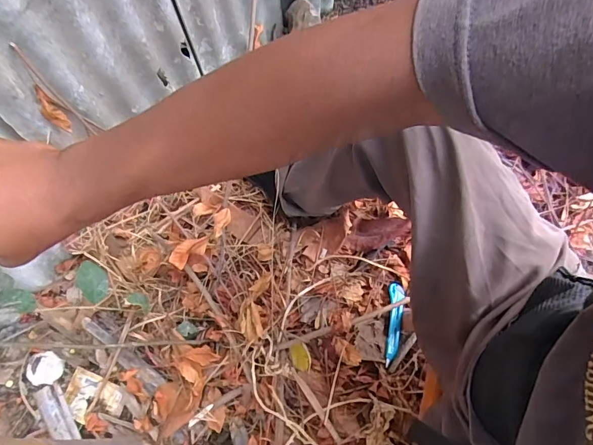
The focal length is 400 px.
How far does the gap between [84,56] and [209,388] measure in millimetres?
579

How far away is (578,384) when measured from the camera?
30.7 centimetres

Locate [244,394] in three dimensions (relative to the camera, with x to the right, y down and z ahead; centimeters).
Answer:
(-9.0, 29.9, 69.3)

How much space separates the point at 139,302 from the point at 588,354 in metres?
0.606

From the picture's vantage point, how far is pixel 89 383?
0.697 meters

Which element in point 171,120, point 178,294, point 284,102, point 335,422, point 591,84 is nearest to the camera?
point 591,84

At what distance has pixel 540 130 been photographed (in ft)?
0.607

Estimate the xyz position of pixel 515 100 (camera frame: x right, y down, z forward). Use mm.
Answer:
(97, -54, 176)

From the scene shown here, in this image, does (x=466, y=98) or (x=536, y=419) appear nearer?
(x=466, y=98)

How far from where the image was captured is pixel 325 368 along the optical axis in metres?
0.725

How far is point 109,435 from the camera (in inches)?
26.60

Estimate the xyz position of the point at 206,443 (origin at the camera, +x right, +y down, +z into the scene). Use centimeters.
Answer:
(-15.5, 38.4, 69.2)

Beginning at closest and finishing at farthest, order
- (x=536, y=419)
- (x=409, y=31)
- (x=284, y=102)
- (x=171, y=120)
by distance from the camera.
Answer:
(x=409, y=31) → (x=284, y=102) → (x=171, y=120) → (x=536, y=419)

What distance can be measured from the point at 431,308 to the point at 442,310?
14mm

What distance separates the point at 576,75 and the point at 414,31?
0.225ft

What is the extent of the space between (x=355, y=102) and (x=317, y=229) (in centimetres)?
63.9

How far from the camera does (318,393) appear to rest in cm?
70.9

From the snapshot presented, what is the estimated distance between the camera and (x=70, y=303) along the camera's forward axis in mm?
760

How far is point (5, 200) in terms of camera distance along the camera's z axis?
0.257 meters

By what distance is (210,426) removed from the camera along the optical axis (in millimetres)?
673

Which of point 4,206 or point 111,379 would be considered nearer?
point 4,206

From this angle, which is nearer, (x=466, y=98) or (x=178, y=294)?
(x=466, y=98)
